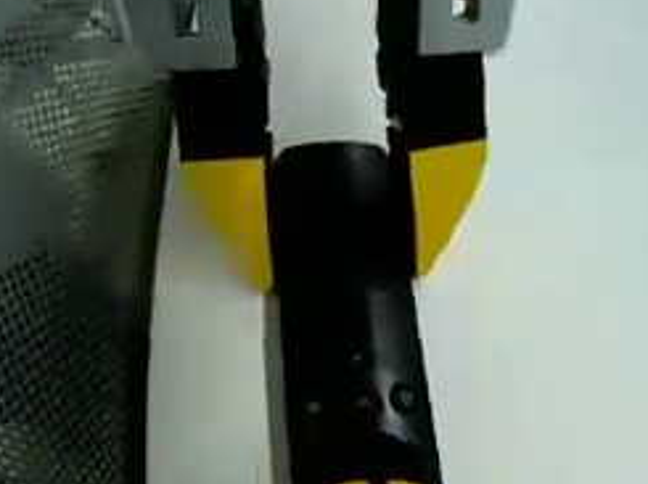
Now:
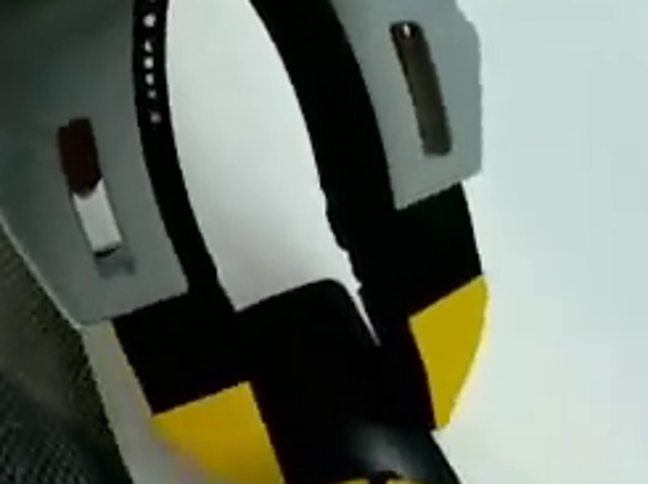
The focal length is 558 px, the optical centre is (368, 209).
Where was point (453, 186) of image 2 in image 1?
[472, 52]
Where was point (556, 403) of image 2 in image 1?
[536, 326]
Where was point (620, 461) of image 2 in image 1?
[575, 408]
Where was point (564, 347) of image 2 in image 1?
[565, 283]
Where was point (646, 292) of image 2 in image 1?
out of view
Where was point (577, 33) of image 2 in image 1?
out of view
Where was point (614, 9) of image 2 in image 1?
out of view
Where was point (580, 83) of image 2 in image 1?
out of view
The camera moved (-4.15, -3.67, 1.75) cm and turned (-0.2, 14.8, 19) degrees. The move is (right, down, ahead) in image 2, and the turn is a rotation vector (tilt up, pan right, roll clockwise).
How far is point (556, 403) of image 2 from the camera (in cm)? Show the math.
Match in image 1: (536, 326)
Lens distortion: too large to triangulate
Depth ~ 16.2 cm
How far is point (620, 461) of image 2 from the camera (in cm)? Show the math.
Match in image 1: (575, 408)
Lens distortion: too large to triangulate
Depth ~ 15.1 cm
